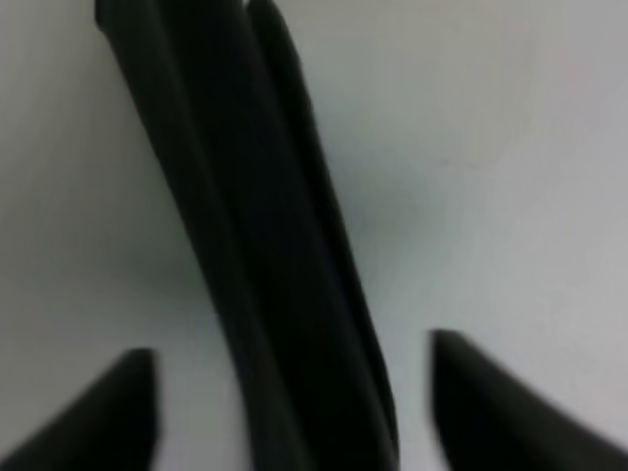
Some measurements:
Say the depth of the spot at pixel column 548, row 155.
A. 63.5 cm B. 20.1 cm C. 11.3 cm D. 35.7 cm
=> B
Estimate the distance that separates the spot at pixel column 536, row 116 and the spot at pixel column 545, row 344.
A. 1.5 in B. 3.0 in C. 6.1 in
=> B
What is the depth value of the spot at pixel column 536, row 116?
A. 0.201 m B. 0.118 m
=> A
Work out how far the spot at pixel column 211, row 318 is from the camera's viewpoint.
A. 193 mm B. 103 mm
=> A
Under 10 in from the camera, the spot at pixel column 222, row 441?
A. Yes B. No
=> A
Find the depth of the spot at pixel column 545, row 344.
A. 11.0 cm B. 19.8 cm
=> B
